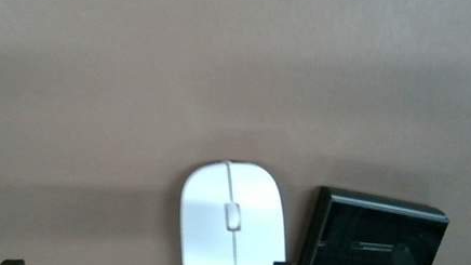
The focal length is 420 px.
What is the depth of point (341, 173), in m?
0.245
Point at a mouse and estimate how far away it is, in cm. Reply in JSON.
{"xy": [232, 220], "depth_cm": 22.8}
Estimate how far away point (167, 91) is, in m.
0.233
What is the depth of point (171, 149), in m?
0.241
